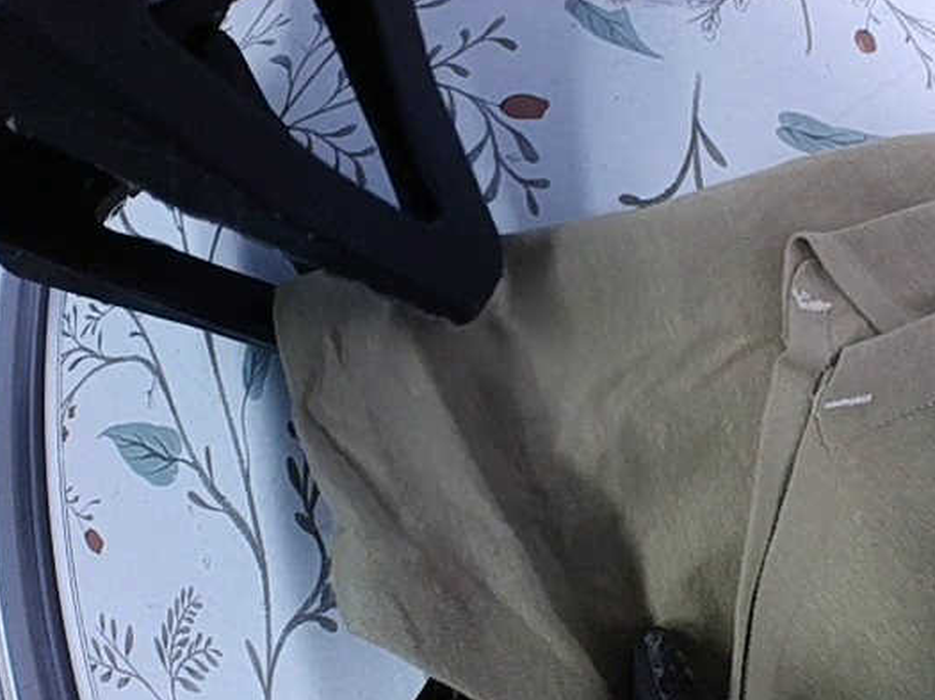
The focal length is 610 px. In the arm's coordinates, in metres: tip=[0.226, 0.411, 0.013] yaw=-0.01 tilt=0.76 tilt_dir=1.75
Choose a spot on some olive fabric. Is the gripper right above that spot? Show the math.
Olive fabric: pixel (786, 415)
Where the gripper would land: (561, 654)
Gap right in the image ≈ 0.039 m
Gap up in the image ≈ 0.038 m
Image right, in the arm's axes = (cos(yaw), sin(yaw)) = (cos(-0.01), sin(-0.01)) = (1.000, -0.010)
Image up, in the arm's axes = (-sin(yaw), cos(yaw)) = (0.010, 1.000)
Move = gap right * image right + gap up * image up = 0.039 * (1.000, -0.010) + 0.038 * (0.010, 1.000) = (0.039, 0.038) m
Goal = tip + move = (0.226, 0.411) + (0.039, 0.038) = (0.265, 0.449) m
Length of the move = sqrt(0.039^2 + 0.038^2) = 0.054 m
Lined up (within 0.02 m)? 0.054 >= 0.02, so no
